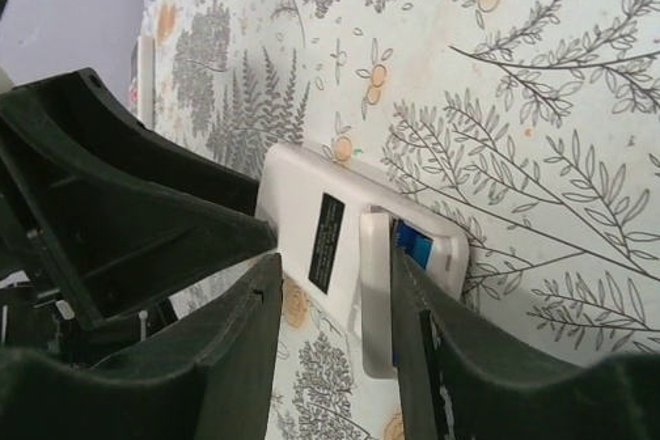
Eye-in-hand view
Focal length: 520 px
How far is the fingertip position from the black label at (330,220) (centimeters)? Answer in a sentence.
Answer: The Euclidean distance from the gripper fingertips to the black label at (330,220) is 5.0 cm.
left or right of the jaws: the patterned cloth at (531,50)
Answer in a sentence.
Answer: In this image, the patterned cloth at (531,50) sits on the gripper's right.
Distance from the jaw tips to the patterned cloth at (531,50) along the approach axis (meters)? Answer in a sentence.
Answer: The fingertips would draw level with the patterned cloth at (531,50) after a forward move of 0.045 m.
